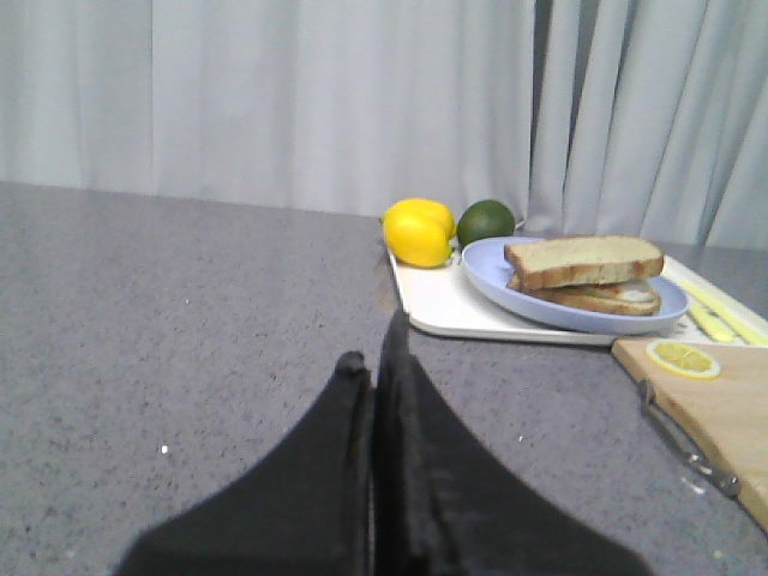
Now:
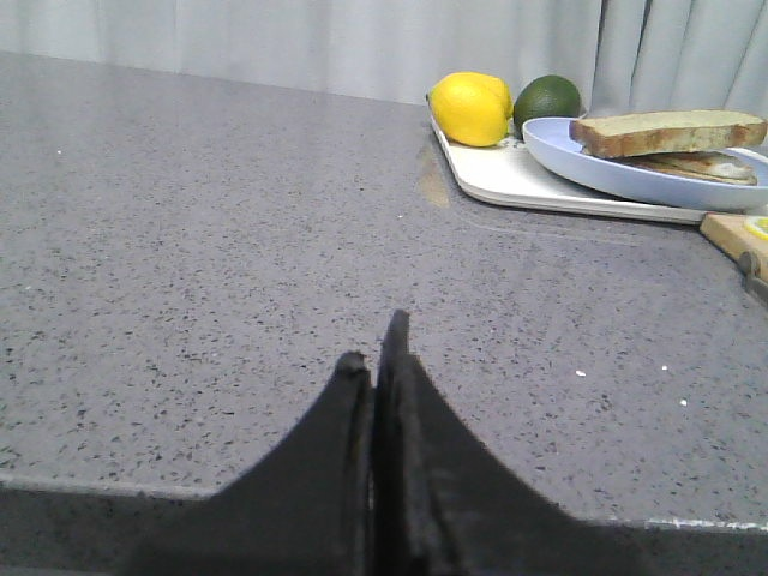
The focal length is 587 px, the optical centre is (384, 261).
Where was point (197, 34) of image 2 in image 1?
[173, 160]
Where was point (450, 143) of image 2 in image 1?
[401, 267]
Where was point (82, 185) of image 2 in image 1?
[75, 339]
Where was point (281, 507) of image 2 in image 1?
on the gripper
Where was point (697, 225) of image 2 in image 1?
[609, 347]
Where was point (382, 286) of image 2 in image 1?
hidden
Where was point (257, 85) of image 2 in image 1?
[228, 203]
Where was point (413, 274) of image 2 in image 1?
hidden
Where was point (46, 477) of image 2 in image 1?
out of view
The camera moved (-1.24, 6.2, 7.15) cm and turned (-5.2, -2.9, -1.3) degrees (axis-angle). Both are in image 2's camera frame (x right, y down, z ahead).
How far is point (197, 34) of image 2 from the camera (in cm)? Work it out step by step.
In image 1: (173, 160)
Lens distortion: small
Corrected for the turn = (173, 160) rotated by (5.2, 2.9, 1.3) degrees = (205, 102)
Parallax in y = 102 − 34 = 68 px
Pixels from centre = 102 − 261 = -159 px
Depth = (focal length × move down − pixels from centre × move ahead) ÷ parallax = (587 × 6.2 − (-159) × 7.15) ÷ 68 = (3639.4 − (-1136.85)) ÷ 68 = 4776.25 ÷ 68 = 70.2 cm
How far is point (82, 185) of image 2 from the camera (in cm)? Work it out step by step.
In image 1: (75, 339)
Lens distortion: small
Corrected for the turn = (75, 339) rotated by (5.2, 2.9, 1.3) degrees = (113, 278)
Parallax in y = 278 − 185 = 93 px
Pixels from centre = 278 − 261 = 17 px
Depth = (focal length × move down − pixels from centre × move ahead) ÷ parallax = (587 × 6.2 − 17 × 7.15) ÷ 93 = (3639.4 − 121.55) ÷ 93 = 3517.85 ÷ 93 = 37.8 cm
